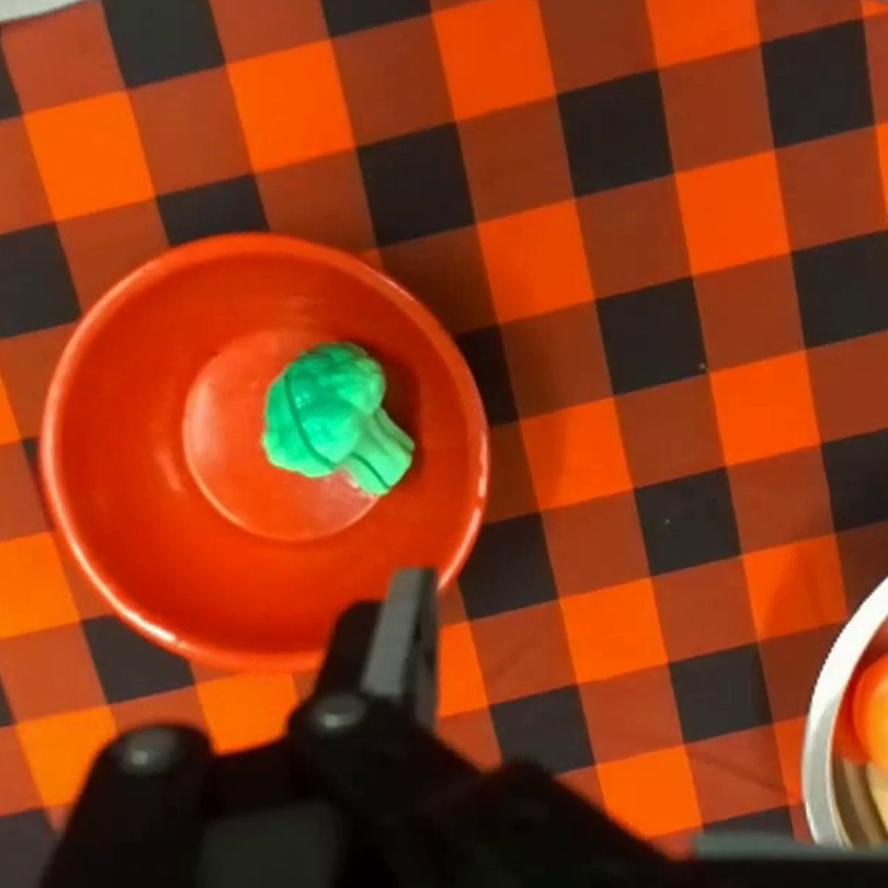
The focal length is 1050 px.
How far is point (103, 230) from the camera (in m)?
0.432
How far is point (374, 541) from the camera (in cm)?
44.0
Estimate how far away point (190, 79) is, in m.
0.420
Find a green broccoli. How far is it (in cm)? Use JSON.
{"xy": [336, 416], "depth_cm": 39.7}
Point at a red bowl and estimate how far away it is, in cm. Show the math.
Pixel: (103, 516)
Edge pixels: (73, 557), (446, 333)
Size in pixels = √((446 − 73)² + (557 − 333)²) = 435 px
Actual size ≈ 16.8 cm
Distance = focal length × actual size / size in pixels = 1050 × 16.8 / 435 = 40.6 cm
